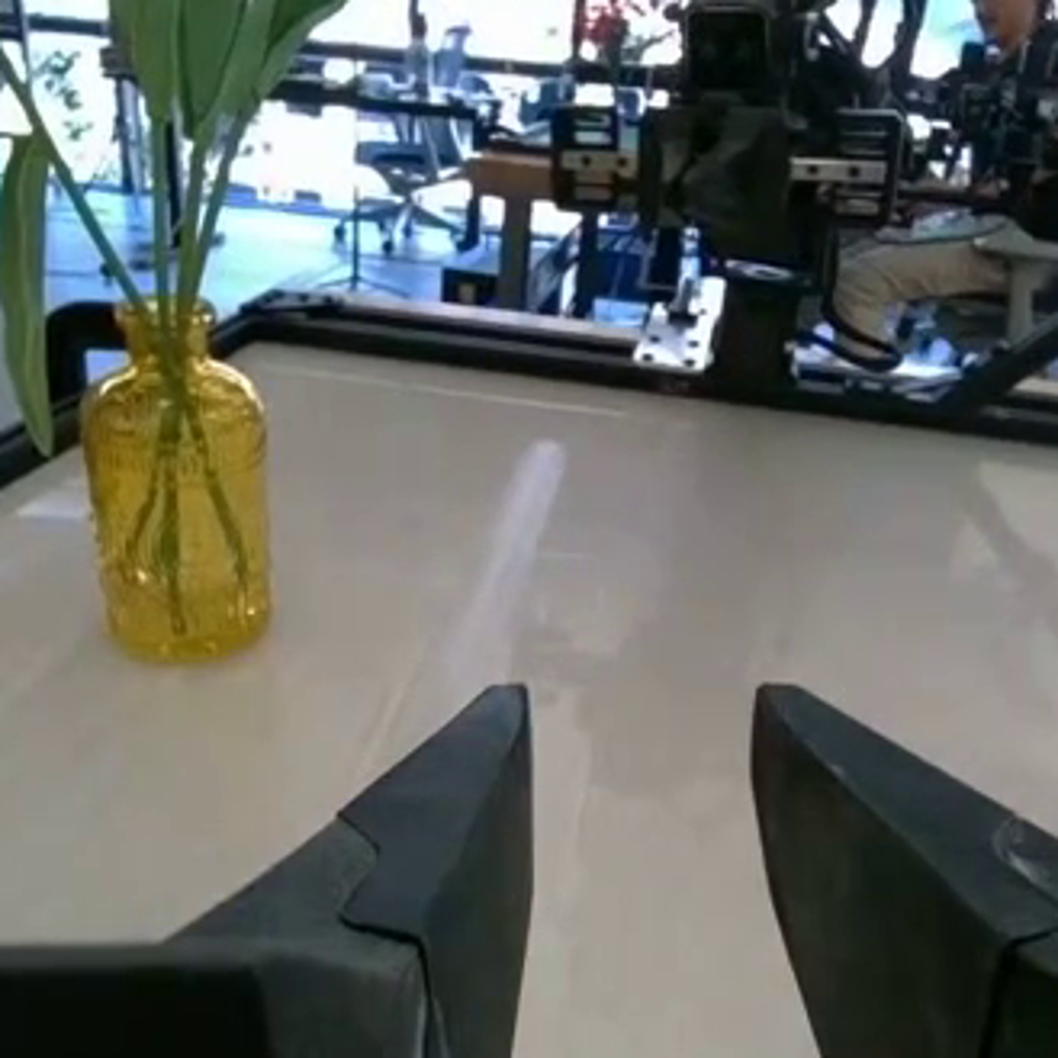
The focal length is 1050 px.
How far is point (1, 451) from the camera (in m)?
0.530
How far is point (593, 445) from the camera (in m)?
0.646
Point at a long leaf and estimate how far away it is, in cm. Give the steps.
Position in the image: (27, 178)
Edges: (24, 139), (24, 422)
Size in pixels = 422 − 139 = 283 px
Physical size ≈ 9.4 cm
Distance from the camera = focal length × physical size ÷ size in pixels = 1050 × 9.4 ÷ 283 = 34.9 cm
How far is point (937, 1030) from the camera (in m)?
0.067
